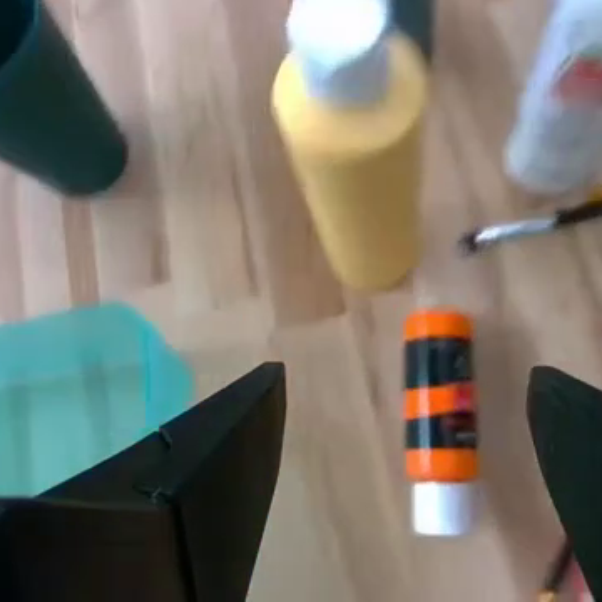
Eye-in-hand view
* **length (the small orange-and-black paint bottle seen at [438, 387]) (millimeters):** 100
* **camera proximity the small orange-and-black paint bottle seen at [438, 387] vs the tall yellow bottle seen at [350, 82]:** tall yellow bottle
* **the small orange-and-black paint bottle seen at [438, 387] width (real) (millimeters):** 31
